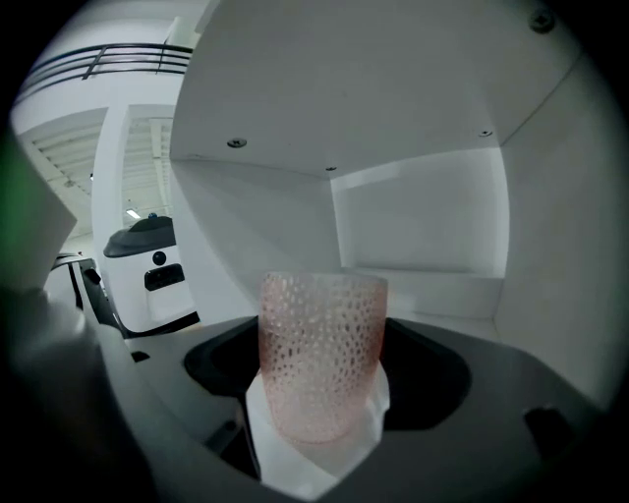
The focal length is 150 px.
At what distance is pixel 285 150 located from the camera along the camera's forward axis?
0.394 feet

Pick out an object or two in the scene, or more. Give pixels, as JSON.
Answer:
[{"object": "pink dimpled cup", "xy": [321, 365]}]

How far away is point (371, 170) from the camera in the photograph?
20.3 centimetres

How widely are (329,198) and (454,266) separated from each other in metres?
0.215

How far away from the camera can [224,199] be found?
116 millimetres

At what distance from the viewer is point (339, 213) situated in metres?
0.251

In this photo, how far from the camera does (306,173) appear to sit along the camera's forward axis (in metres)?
0.192

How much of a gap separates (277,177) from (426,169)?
0.191 meters

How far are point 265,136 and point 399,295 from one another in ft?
0.854

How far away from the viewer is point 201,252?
0.104 meters

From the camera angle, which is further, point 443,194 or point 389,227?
point 389,227

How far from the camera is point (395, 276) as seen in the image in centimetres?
21.5

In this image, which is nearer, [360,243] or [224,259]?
[224,259]

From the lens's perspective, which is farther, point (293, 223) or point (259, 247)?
point (293, 223)

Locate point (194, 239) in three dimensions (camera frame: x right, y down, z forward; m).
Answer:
(-0.098, -0.007, 0.099)

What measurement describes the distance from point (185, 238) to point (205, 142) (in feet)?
0.242

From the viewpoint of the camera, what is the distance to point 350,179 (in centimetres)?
22.6

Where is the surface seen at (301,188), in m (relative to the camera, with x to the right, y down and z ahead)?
(-0.021, -0.082, 0.193)
